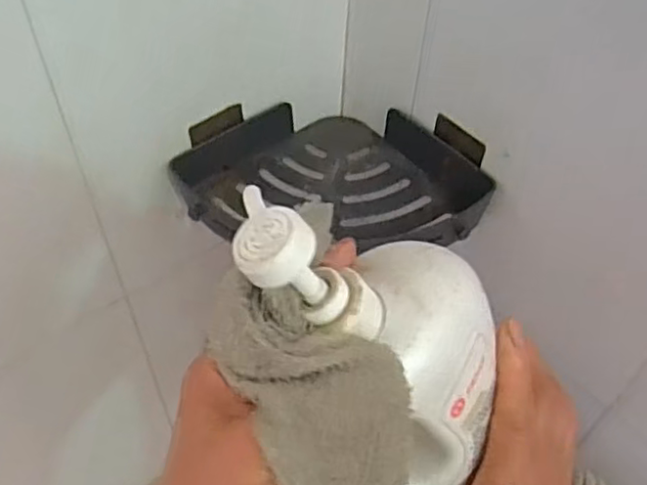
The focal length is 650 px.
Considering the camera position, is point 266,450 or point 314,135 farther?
point 314,135

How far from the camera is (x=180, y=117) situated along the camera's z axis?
1.914 feet

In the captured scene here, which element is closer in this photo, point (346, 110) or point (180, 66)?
point (180, 66)

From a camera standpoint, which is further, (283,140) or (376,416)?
(283,140)

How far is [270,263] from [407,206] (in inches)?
16.87

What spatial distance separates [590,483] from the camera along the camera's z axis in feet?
1.995

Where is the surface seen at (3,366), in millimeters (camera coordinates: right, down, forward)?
(-308, 119, 626)

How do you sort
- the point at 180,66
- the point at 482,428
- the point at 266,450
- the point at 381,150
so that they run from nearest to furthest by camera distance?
the point at 266,450
the point at 482,428
the point at 180,66
the point at 381,150

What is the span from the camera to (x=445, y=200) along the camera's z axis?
0.642 meters

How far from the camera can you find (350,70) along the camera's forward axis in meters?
0.687

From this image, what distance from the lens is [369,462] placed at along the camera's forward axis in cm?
24.3

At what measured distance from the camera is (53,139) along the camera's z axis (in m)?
0.515

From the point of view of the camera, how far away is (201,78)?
22.63 inches

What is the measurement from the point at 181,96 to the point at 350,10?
195mm

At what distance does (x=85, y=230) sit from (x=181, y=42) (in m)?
0.189

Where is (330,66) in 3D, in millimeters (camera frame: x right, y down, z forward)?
(8, -182, 671)

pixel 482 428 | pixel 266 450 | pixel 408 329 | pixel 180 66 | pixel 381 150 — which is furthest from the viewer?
pixel 381 150

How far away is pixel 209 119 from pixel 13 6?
205mm

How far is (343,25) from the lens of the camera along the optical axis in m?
0.649

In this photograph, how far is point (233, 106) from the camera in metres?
0.616

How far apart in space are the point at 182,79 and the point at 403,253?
349 millimetres

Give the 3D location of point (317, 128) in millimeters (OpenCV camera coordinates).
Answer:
(-7, -123, 701)

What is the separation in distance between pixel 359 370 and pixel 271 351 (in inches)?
1.30
